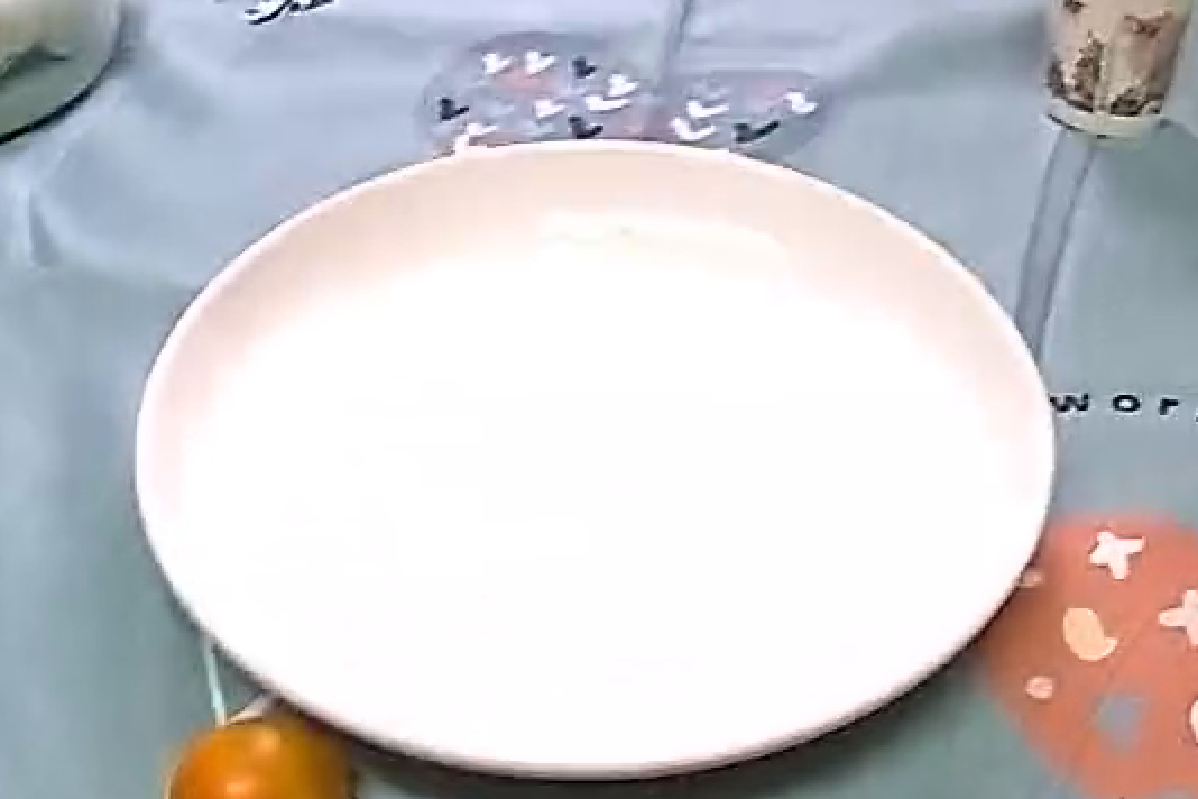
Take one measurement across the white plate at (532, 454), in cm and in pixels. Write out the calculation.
Physical size ≈ 25.1 cm
Edge pixels: (137, 461), (1053, 461)
Size in pixels = 1053 - 137 = 916 px
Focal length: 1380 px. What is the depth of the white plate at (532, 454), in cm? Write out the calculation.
Depth = focal length × physical size / size in pixels = 1380 × 25.1 / 916 = 37.8 cm
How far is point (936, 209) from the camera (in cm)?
50.6
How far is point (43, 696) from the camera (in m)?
0.342
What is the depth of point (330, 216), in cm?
44.4
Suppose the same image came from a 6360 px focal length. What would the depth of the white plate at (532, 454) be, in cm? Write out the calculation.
Depth = focal length × physical size / size in pixels = 6360 × 25.1 / 916 = 174.3 cm
